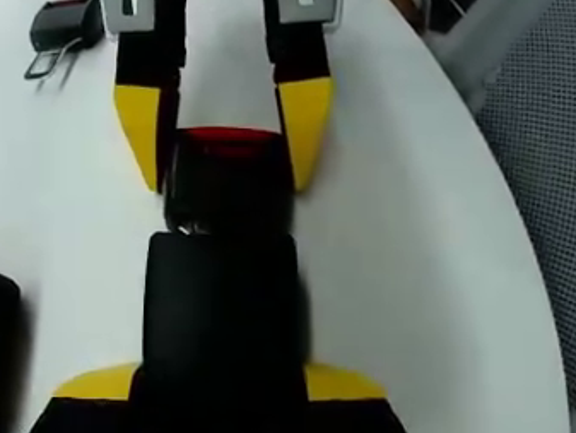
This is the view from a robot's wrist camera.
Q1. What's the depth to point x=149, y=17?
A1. 121 millimetres

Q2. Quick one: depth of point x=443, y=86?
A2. 234 millimetres

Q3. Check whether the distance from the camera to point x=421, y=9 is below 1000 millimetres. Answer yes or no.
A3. yes

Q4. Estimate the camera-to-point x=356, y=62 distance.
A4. 228 millimetres

